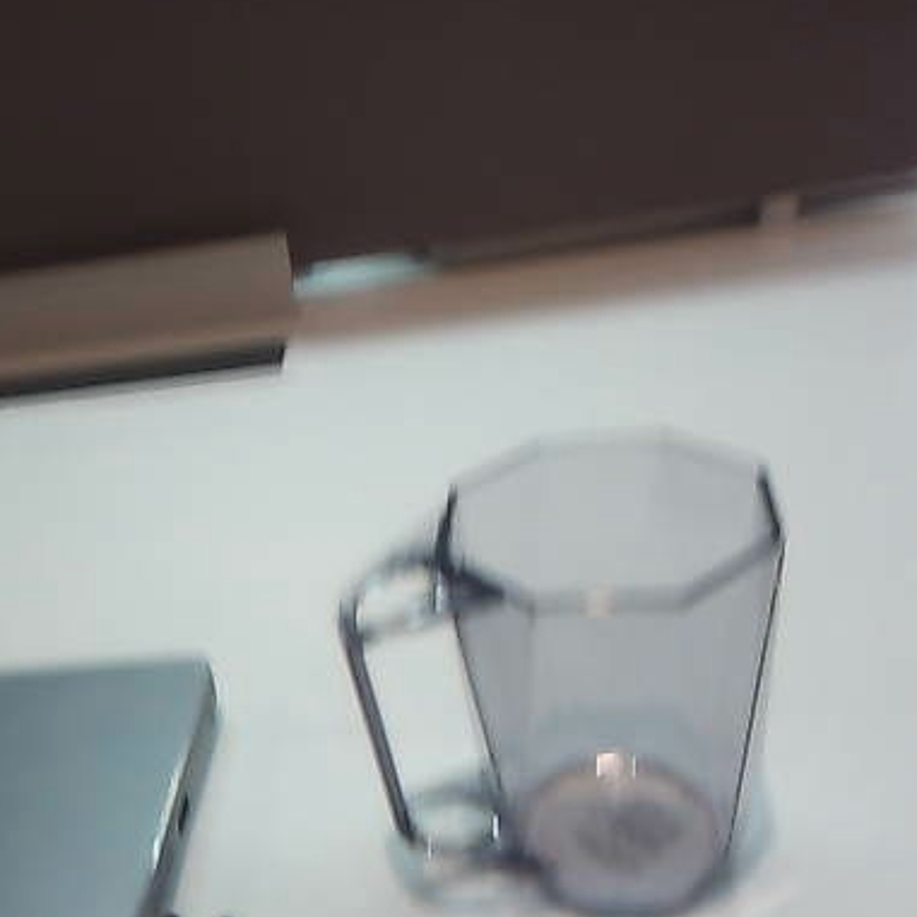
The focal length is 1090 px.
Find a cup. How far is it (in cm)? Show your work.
Pixel: (602, 576)
Opposite edges: (526, 864), (579, 441)
Apparent size = sqrt((579 - 526)^2 + (864 - 441)^2) = 426 px
True size ≈ 11.4 cm
Depth = focal length * true size / apparent size = 1090 * 11.4 / 426 = 29.2 cm
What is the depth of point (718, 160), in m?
0.690
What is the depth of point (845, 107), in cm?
66.5
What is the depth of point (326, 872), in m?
0.321
